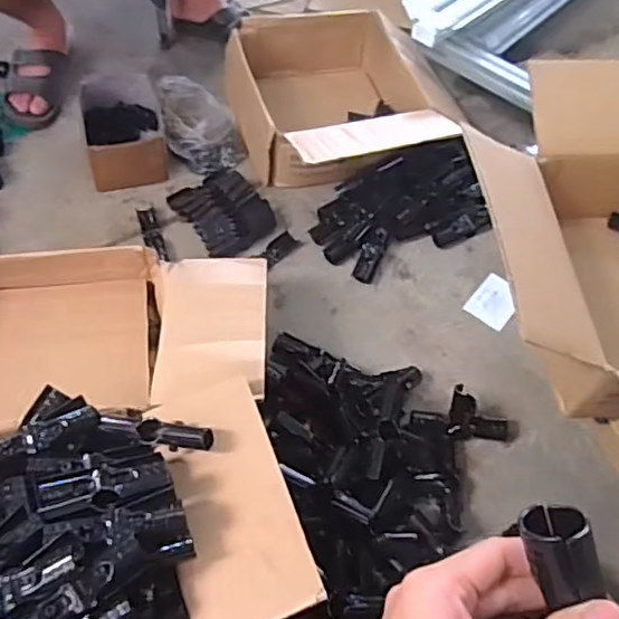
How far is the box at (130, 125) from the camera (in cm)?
118.2
